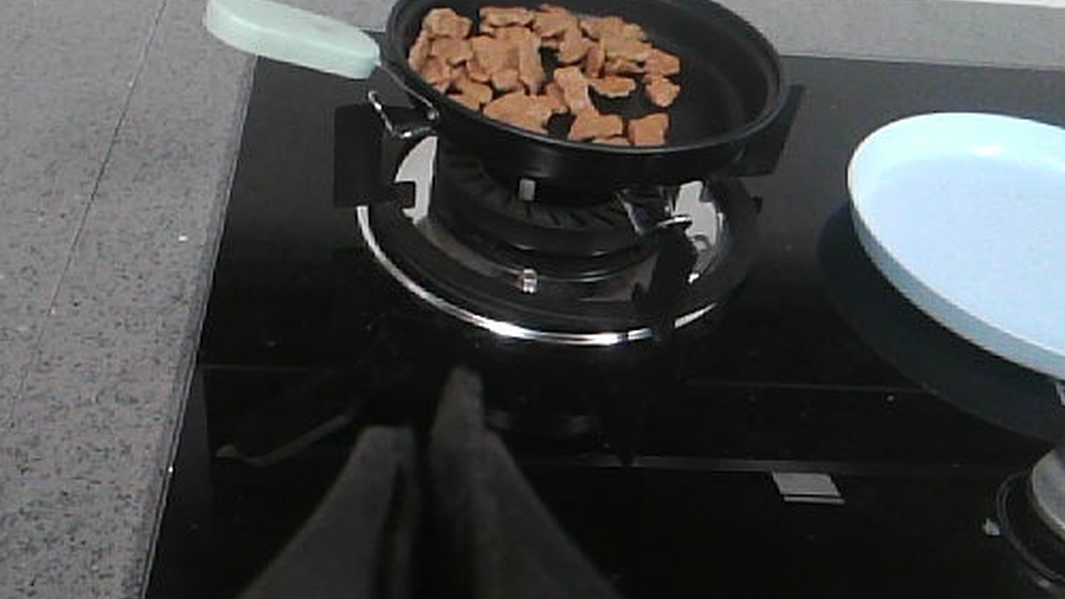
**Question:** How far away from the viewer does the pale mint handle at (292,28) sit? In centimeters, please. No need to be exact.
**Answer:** 36cm

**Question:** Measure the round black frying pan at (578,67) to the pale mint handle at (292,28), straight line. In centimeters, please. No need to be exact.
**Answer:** 15cm

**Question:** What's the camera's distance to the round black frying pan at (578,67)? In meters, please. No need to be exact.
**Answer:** 0.46m

